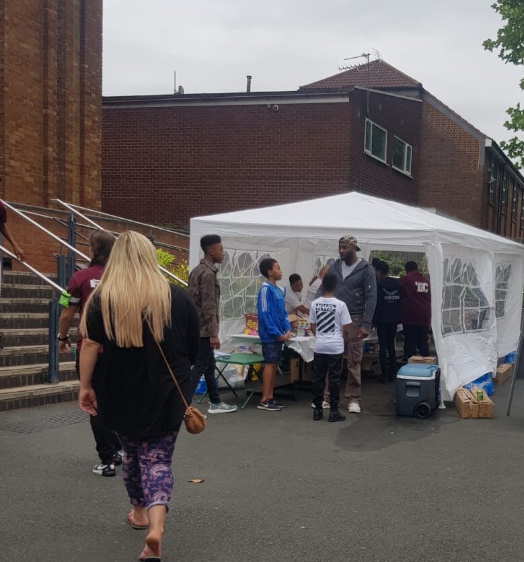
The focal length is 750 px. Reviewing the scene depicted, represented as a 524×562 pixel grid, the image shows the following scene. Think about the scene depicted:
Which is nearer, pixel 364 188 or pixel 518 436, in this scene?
pixel 518 436

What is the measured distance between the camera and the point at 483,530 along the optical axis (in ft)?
15.4

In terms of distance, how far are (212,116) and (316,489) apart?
53.5 feet

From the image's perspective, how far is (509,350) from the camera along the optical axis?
1423 centimetres

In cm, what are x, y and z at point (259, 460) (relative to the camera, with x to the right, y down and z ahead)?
(-2, 152, 637)

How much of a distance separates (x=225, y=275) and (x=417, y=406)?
3.88 meters

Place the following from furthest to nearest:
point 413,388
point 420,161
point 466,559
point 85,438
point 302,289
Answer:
point 420,161, point 302,289, point 413,388, point 85,438, point 466,559

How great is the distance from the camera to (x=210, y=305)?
799cm

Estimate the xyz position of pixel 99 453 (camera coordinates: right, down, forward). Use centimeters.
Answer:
(-126, 133, 579)

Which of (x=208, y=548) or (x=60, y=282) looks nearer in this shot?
(x=208, y=548)

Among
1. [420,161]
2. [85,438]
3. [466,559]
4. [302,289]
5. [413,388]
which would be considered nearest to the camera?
[466,559]

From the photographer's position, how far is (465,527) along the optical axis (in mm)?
4758

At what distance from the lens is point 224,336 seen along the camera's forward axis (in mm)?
10961

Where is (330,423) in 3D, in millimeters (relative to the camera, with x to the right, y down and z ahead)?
(742, 1534, 8078)

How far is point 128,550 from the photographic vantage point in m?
4.29

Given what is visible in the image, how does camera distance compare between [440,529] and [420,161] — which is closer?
[440,529]

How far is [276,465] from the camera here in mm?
6199

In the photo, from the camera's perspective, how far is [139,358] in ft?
13.1

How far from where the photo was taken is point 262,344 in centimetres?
875

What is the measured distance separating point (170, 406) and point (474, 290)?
8078mm

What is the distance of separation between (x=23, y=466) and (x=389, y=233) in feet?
17.0

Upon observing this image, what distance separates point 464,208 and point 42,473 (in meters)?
25.6

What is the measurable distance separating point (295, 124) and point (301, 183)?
157 cm
